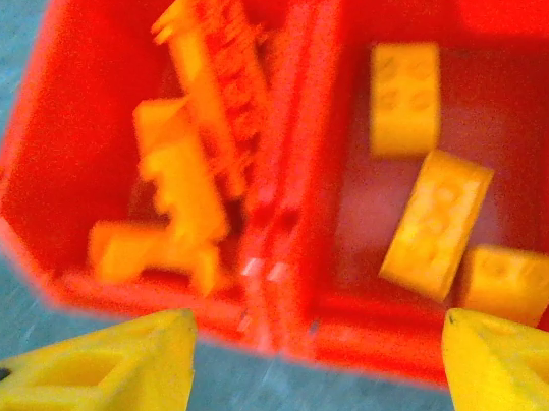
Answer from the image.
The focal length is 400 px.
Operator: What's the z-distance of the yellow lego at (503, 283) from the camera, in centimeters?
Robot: 16.5 cm.
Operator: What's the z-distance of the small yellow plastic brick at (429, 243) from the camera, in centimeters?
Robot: 18.5 cm.
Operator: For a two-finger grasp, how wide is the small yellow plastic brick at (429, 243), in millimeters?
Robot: 30 mm.
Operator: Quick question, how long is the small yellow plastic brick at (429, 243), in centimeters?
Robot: 6.7 cm.
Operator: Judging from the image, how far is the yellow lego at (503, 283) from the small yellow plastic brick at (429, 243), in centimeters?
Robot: 3.5 cm.
